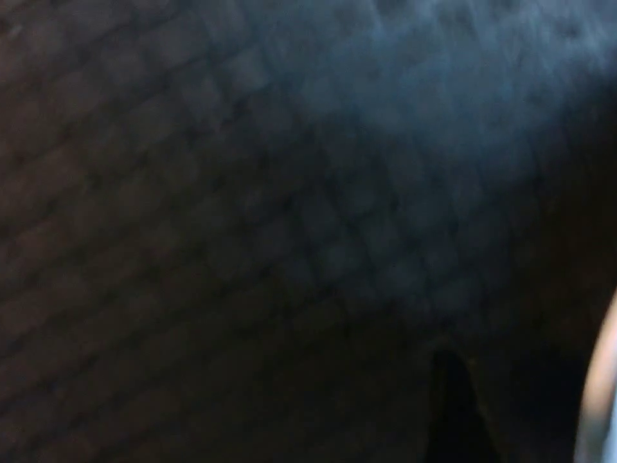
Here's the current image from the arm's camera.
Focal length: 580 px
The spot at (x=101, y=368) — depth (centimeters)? 13.5 centimeters
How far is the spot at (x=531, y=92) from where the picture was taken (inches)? 5.0 inches
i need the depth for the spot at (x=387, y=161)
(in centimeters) 13.1 centimeters
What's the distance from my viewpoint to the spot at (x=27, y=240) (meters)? 0.128 meters
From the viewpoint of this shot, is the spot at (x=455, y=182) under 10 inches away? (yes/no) Yes
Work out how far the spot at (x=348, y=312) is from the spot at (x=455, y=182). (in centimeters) 3.9 centimeters
